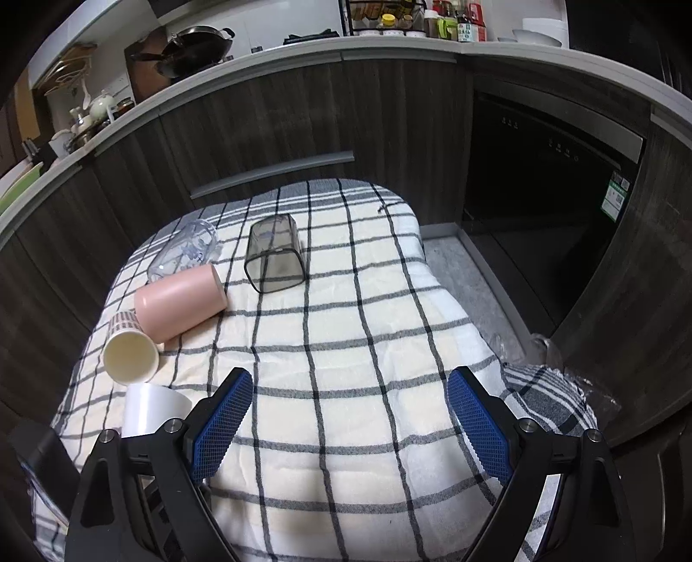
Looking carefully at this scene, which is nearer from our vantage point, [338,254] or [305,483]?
[305,483]

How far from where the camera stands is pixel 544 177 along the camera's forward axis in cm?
44.7

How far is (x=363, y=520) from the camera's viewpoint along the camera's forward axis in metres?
0.145

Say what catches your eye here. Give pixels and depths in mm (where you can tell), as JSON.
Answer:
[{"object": "dishwasher", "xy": [541, 174], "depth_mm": 453}, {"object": "cloth", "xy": [346, 323], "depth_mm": 271}, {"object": "clear glass cup", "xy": [185, 253]}, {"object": "pink cup", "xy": [178, 303], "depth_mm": 251}]

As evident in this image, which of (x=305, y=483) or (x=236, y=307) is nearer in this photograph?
(x=305, y=483)

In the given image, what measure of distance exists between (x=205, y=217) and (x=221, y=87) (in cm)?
44.7

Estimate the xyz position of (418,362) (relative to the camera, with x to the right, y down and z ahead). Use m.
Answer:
(0.062, 0.059, 0.232)

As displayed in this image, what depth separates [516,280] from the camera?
683 mm

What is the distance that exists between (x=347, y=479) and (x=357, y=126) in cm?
84.8

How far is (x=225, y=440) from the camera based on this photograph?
0.080 m

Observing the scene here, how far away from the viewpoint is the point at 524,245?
61.2 cm

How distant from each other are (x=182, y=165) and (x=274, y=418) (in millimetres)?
872

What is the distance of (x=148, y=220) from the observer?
0.790m

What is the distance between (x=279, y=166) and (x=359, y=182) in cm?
42.0

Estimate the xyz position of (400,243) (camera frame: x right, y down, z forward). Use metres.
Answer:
(0.068, -0.072, 0.346)

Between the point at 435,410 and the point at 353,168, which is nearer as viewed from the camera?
the point at 435,410

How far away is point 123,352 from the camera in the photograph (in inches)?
8.28

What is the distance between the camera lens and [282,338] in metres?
0.267
